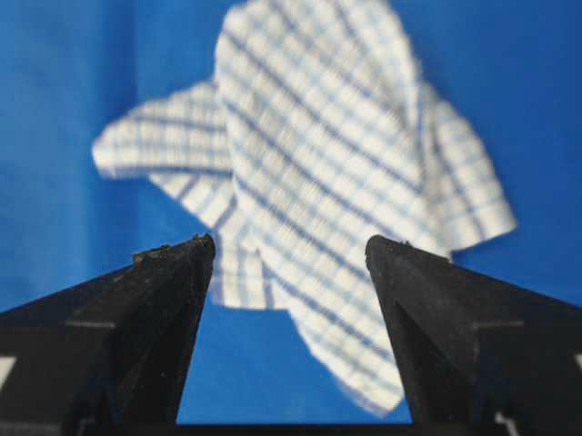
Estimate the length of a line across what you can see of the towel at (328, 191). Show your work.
True size ≈ 17.4 cm
Opposite edges: (214, 301), (435, 91)
Apparent size = √((435 - 214)² + (301 - 91)²) = 305 px
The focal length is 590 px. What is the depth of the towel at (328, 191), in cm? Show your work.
Depth = focal length · true size / apparent size = 590 · 17.4 / 305 = 33.7 cm
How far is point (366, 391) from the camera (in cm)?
32.1
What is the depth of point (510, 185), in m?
0.34
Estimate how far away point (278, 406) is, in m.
0.32
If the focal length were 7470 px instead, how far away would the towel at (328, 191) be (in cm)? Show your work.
Depth = focal length · true size / apparent size = 7470 · 17.4 / 305 = 426.2 cm
